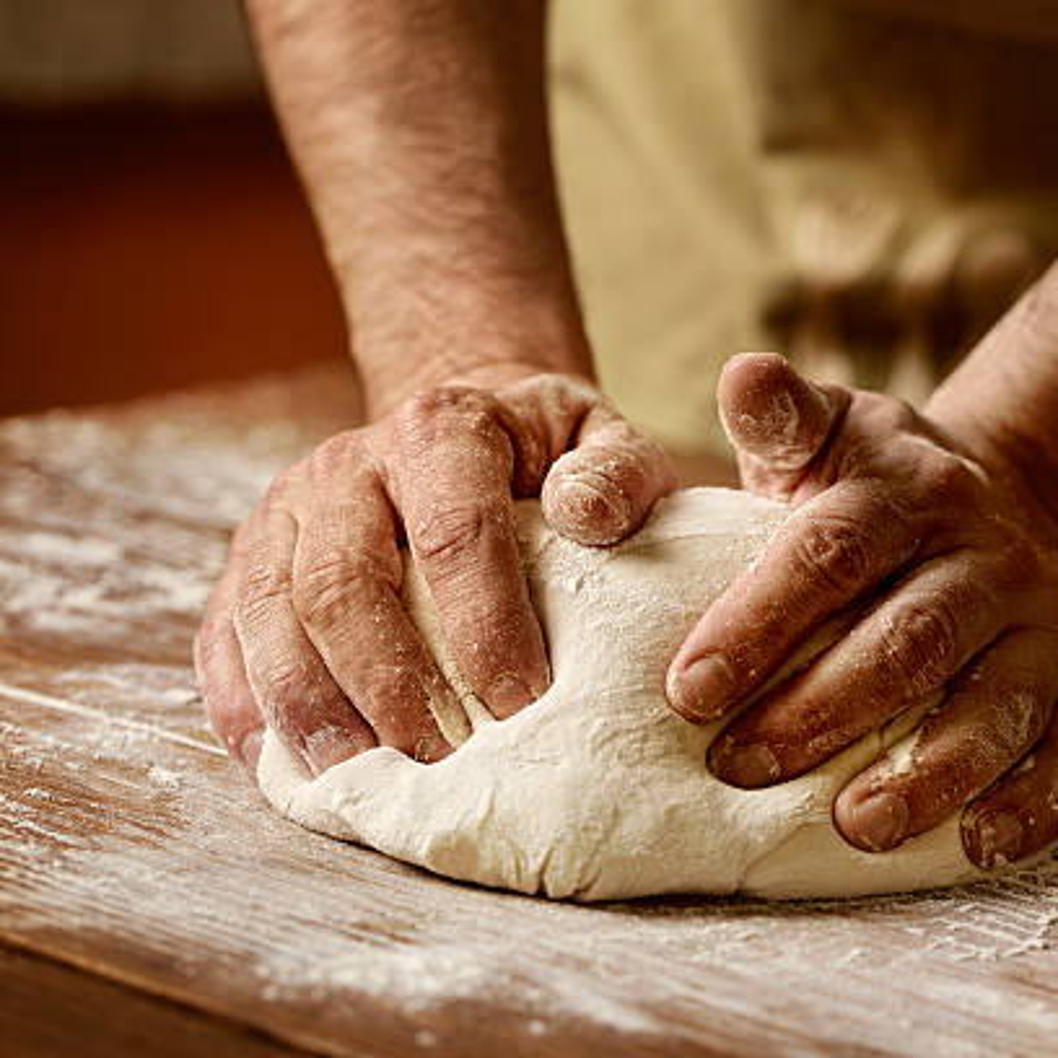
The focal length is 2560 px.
| lens-to-dough at <613, 745> distance | 0.702m |
